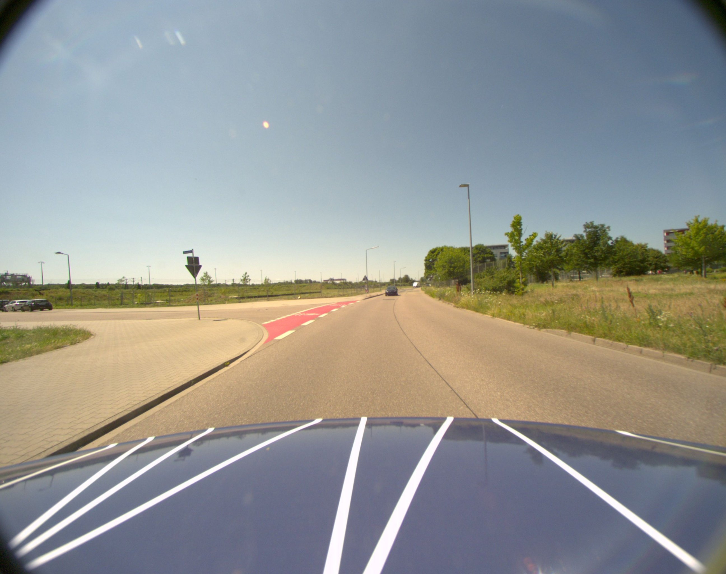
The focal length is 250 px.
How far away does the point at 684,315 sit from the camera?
7131 millimetres

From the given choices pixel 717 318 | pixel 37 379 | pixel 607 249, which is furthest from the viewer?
pixel 607 249

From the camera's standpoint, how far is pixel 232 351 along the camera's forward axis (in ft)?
23.0

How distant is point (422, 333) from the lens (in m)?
8.78

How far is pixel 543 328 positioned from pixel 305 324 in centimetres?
908

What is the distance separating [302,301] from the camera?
28402 mm

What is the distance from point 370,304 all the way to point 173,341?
15.9 meters

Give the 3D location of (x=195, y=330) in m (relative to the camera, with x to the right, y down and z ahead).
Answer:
(-7.16, 1.71, 10.83)

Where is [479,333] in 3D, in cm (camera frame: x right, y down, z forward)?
(385, 147, 856)

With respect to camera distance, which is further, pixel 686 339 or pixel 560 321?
pixel 560 321

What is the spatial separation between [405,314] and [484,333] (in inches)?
247

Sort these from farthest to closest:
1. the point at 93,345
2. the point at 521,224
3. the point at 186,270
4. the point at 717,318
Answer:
the point at 521,224, the point at 186,270, the point at 93,345, the point at 717,318

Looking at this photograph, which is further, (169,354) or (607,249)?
(607,249)

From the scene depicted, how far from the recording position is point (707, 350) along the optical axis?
4636 mm

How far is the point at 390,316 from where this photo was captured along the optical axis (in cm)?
1379

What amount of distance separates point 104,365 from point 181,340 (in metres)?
2.94

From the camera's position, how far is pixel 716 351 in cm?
441

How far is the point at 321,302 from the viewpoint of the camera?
2625cm

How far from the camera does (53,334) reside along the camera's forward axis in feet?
33.4

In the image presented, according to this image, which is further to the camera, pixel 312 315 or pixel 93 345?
pixel 312 315

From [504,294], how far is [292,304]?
1859 cm

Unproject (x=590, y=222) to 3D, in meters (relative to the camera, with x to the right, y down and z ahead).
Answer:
(33.82, -10.07, 38.14)

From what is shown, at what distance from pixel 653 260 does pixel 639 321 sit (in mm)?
84027
